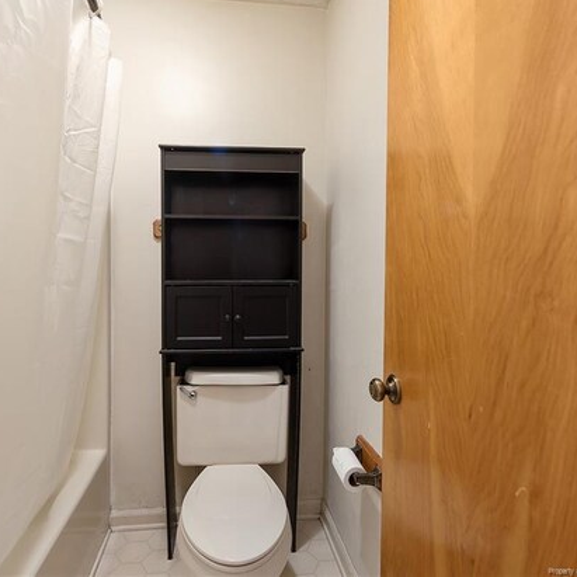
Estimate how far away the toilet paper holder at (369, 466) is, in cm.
104.7
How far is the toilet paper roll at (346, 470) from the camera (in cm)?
100.6
